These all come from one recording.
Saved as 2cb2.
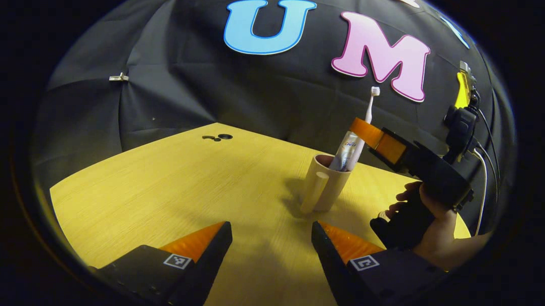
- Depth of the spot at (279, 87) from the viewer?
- Approximately 50.1 cm
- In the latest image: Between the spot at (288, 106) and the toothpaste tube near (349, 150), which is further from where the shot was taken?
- The spot at (288, 106)
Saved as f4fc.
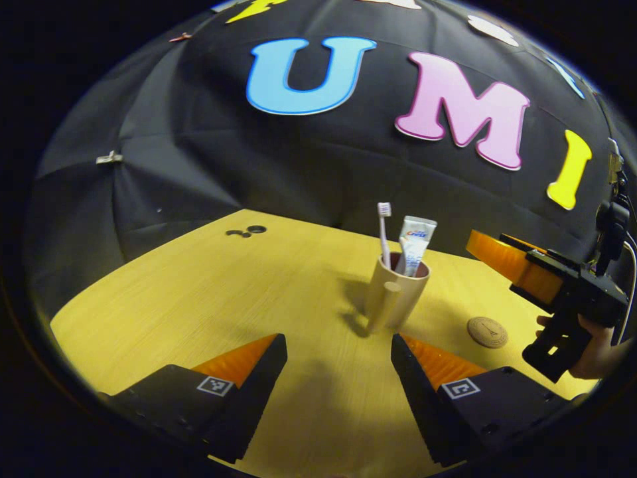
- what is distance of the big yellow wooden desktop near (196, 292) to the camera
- Approximately 28.1 cm
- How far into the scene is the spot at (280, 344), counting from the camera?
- Approximately 13.5 cm
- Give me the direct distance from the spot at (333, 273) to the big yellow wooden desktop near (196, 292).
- Approximately 24.3 cm
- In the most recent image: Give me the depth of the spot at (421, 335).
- Approximately 25.1 cm
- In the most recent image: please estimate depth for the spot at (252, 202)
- Approximately 63.8 cm
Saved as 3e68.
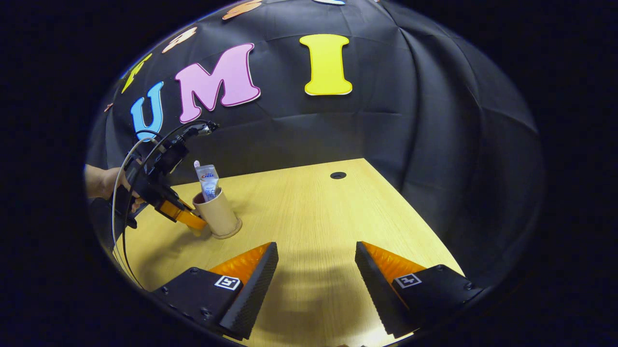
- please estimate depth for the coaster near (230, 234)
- Approximately 28.3 cm
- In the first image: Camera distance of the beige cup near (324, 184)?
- Approximately 22.1 cm
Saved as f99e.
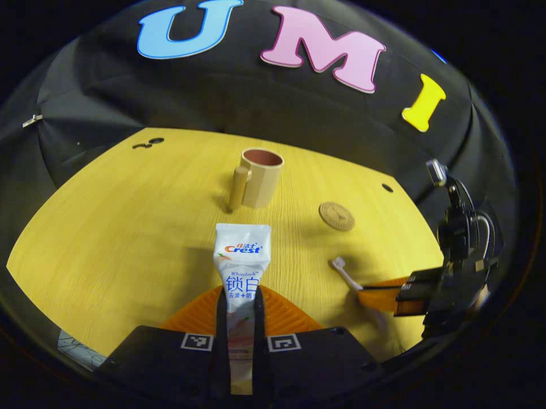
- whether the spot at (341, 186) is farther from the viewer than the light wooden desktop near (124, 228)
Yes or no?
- Yes
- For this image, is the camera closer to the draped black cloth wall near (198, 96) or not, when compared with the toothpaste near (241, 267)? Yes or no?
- No
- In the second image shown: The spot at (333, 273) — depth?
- Approximately 38.8 cm
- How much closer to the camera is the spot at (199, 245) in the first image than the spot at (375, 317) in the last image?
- 12.1 cm
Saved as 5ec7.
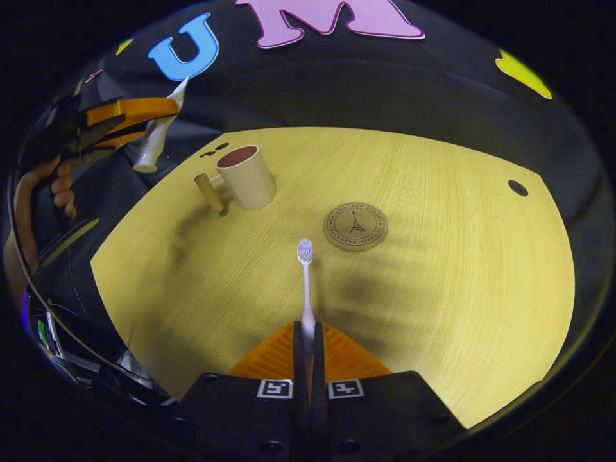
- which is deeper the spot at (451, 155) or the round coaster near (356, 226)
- The spot at (451, 155)
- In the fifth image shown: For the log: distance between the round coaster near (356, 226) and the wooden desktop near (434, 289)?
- Approximately 14.5 cm
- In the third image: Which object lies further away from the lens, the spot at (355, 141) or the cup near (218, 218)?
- The spot at (355, 141)
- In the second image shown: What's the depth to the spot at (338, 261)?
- Approximately 43.3 cm
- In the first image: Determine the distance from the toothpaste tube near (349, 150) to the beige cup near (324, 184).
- Approximately 7.8 cm
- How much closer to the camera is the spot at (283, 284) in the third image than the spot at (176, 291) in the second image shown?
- 9.7 cm
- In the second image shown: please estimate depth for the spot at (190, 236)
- Approximately 44.5 cm
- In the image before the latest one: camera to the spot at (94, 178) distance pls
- Approximately 27.9 cm
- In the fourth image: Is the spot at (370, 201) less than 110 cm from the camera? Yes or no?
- Yes
